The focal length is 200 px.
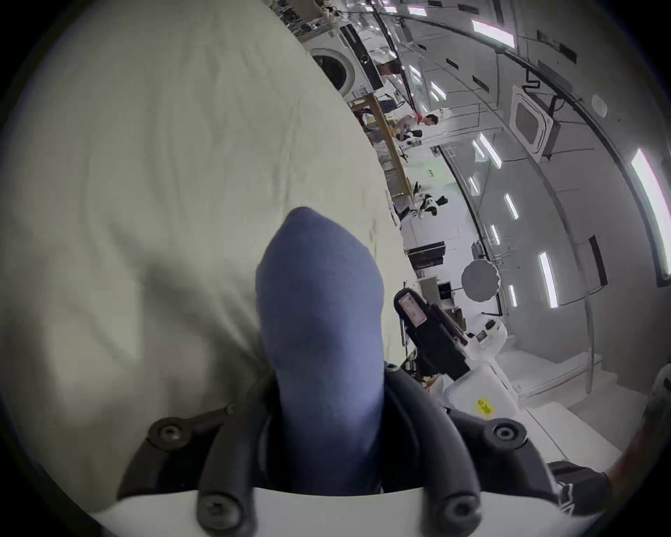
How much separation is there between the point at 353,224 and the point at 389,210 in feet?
2.206

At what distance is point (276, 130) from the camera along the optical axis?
0.692 feet

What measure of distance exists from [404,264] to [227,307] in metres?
0.994

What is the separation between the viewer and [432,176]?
4614 millimetres

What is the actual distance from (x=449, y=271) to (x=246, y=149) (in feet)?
22.201

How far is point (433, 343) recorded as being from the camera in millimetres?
208

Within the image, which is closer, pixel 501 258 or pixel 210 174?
pixel 210 174

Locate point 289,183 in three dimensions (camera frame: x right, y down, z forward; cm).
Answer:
(-5.6, -10.4, 22.2)

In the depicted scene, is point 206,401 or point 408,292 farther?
point 408,292

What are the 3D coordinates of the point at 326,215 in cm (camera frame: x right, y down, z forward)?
(-1.4, -8.2, 30.1)

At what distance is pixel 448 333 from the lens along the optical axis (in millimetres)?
208

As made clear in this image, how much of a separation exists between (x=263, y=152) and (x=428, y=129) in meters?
7.407

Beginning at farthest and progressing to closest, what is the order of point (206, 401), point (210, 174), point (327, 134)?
point (327, 134) → point (210, 174) → point (206, 401)

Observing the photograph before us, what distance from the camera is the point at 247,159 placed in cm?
16.2

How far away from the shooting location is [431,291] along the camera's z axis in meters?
3.411

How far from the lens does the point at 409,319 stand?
0.232 metres

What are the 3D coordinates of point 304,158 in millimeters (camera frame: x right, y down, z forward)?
(-47, -166, 267)

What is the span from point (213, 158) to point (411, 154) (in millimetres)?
7275

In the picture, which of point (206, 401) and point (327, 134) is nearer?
point (206, 401)

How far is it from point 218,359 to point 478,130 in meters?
8.370

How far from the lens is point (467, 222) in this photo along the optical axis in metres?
5.537

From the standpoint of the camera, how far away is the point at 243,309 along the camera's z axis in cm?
13.6

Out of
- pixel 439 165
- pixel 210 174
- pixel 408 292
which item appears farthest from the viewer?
pixel 439 165
